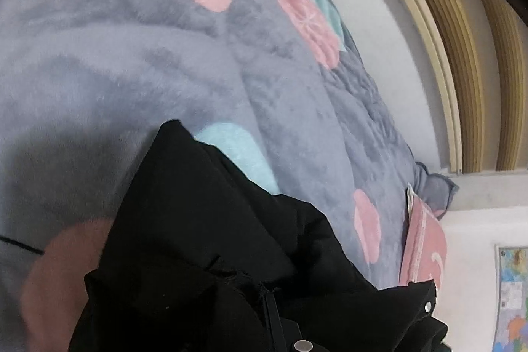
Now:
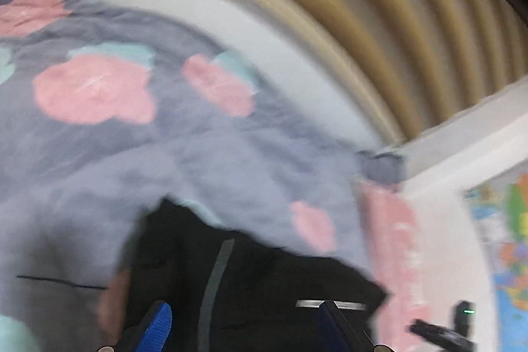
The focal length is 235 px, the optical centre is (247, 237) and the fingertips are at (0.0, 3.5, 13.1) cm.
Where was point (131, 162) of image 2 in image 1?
[170, 42]
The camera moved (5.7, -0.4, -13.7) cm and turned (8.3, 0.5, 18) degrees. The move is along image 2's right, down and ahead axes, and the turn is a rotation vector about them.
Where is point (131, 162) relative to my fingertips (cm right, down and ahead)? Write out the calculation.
In image 1: (170, 42)
Lens distortion: too large to triangulate
Depth by eye ~ 28.5 cm
Right of the camera ~ -16.0 cm
Down from the camera ~ -10.4 cm
Offset = (right, down, depth) - fingertips = (-16.0, -10.4, 28.5) - (0.0, 3.5, 13.1) = (-16.0, -13.9, 15.4) cm
Between the fingers? no
